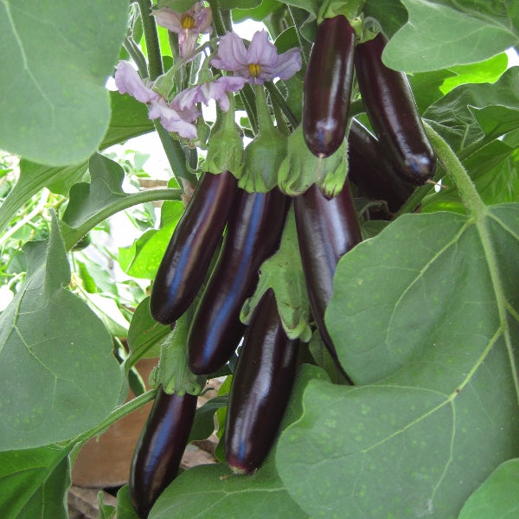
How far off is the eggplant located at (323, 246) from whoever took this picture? 0.608 m from the camera.
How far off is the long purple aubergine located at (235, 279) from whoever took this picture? 0.658 m from the camera.
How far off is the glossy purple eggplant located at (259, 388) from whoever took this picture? 0.637 m from the camera.
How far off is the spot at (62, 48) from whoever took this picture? 0.518 m from the camera.
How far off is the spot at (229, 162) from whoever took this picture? 0.659 m from the camera.
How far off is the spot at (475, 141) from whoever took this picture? 0.772 m from the camera.
